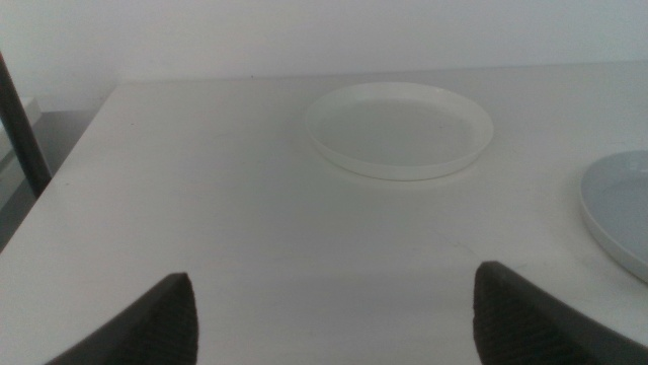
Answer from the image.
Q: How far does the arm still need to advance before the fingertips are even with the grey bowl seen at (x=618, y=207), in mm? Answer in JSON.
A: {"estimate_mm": 229}
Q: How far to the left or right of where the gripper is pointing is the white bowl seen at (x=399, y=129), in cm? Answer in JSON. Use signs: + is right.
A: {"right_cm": 7.6}
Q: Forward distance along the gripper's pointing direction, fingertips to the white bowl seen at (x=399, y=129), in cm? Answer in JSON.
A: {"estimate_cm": 36.8}
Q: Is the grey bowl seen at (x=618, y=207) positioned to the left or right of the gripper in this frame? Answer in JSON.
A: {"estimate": "right"}
